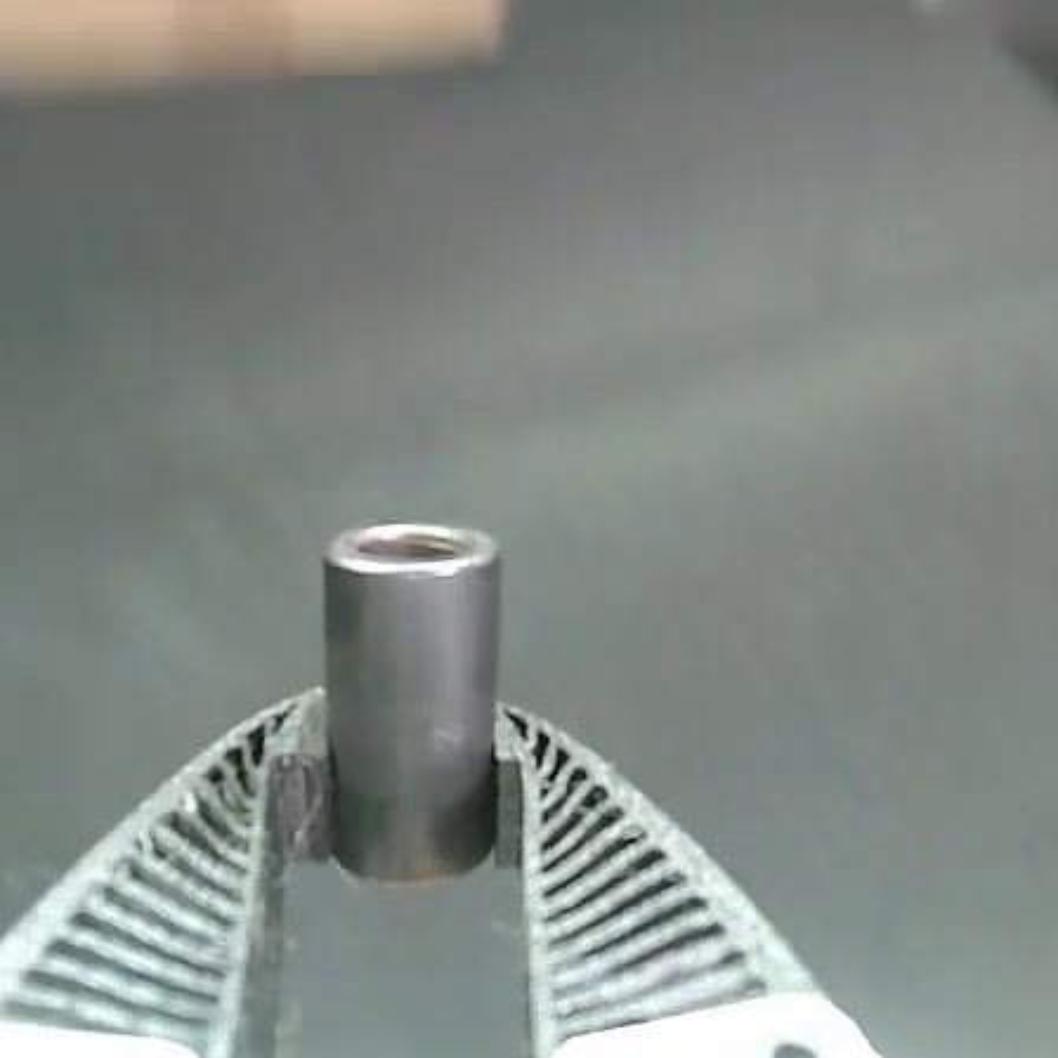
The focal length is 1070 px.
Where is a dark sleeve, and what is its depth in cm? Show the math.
Location: (412, 674)
Endpoints: (412, 525), (412, 879)
Span in the image = 879 - 525 = 354 px
Actual span ~ 4.1 cm
Distance = focal length * actual span / span in the image = 1070 * 4.1 / 354 = 12.4 cm
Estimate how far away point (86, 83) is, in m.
0.38
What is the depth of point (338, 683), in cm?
12.1
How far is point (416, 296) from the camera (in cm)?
34.0
